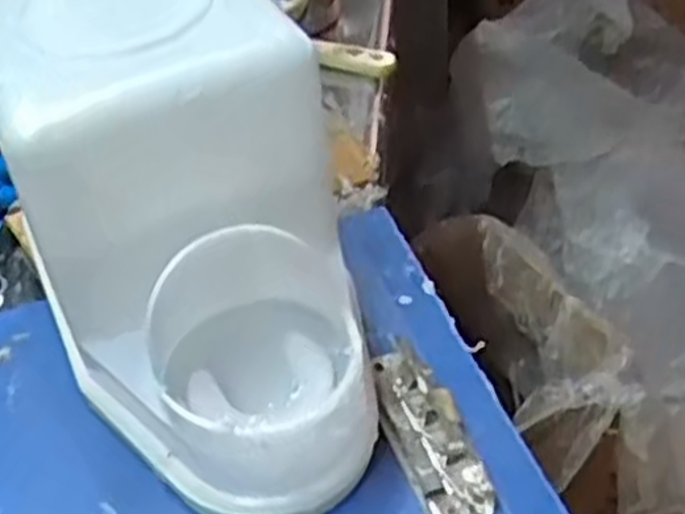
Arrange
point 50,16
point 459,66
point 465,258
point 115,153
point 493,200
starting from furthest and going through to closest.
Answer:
point 493,200
point 459,66
point 465,258
point 50,16
point 115,153

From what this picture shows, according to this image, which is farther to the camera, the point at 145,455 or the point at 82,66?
the point at 145,455

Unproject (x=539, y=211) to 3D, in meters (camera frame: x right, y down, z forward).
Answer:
(0.322, -0.074, 1.535)

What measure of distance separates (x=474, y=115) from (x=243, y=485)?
1082 millimetres

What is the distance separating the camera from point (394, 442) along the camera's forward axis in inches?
16.62

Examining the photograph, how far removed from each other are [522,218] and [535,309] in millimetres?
553

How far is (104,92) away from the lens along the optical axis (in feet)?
1.174

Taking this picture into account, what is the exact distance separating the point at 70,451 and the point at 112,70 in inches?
7.16

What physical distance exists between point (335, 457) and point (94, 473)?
0.120 meters

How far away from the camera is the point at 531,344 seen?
1.080 m

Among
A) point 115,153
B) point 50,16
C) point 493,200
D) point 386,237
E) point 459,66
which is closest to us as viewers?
point 115,153

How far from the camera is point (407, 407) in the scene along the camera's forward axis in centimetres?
43.8

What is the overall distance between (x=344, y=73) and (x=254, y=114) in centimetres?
37.2

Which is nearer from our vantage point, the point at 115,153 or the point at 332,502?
the point at 115,153

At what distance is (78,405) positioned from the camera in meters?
0.452

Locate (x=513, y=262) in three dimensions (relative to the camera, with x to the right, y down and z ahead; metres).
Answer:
(0.193, 0.007, 1.059)

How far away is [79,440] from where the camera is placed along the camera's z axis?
1.438 ft

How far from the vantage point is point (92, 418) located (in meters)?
0.445

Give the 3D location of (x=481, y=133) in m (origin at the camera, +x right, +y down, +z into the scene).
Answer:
(0.211, -0.187, 1.424)

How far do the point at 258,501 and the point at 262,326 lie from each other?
0.260ft

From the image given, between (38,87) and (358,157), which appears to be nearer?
(38,87)

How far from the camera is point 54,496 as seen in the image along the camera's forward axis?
0.419m

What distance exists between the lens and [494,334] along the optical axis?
3.647 feet
